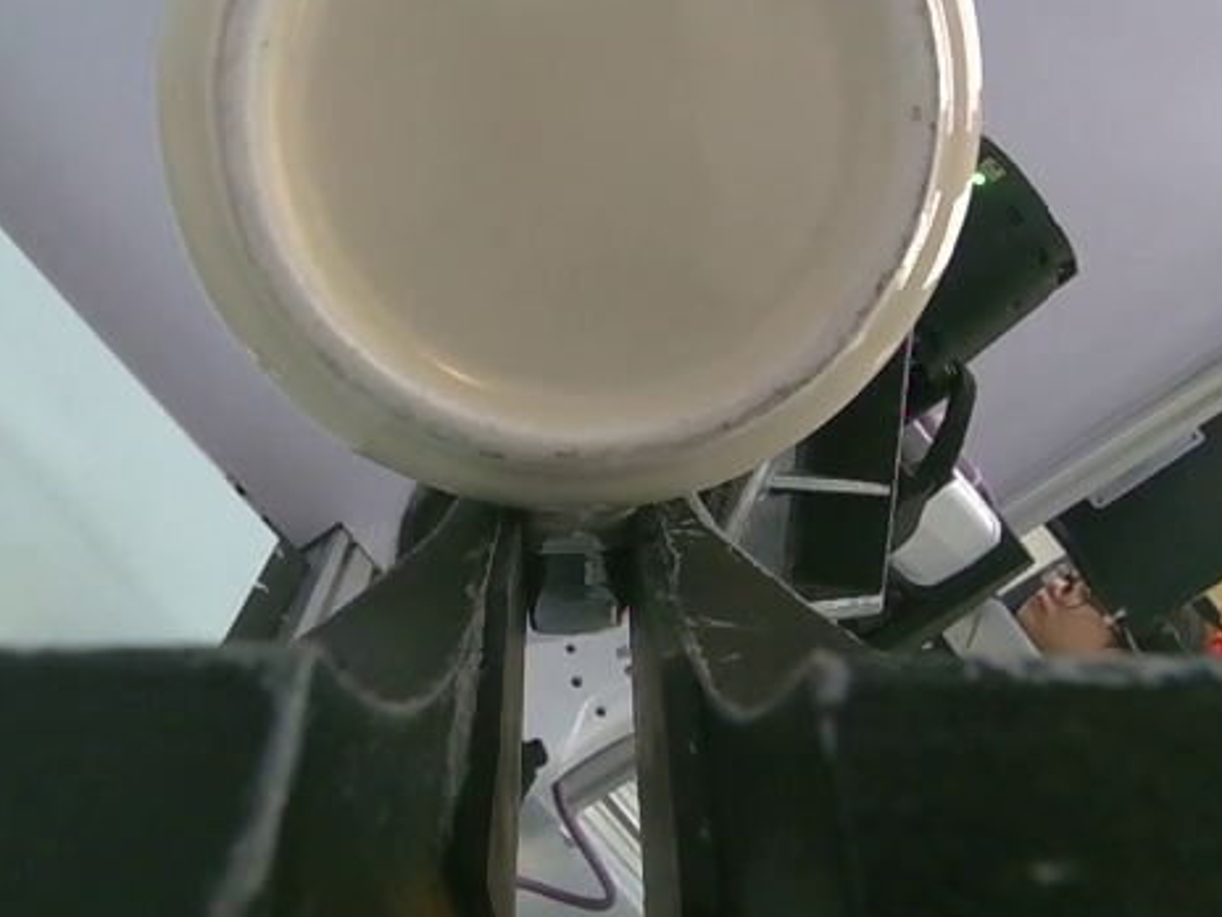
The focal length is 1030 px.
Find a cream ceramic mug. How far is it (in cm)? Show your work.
Pixel: (570, 61)
Edges: (161, 102), (975, 102)
Size in the image = 975 − 161 = 814 px
Actual size ≈ 8.2 cm
Distance = focal length × actual size / size in the image = 1030 × 8.2 / 814 = 10.4 cm
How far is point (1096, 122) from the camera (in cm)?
76.4
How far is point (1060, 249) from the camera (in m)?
0.294
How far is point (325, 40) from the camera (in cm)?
10.3
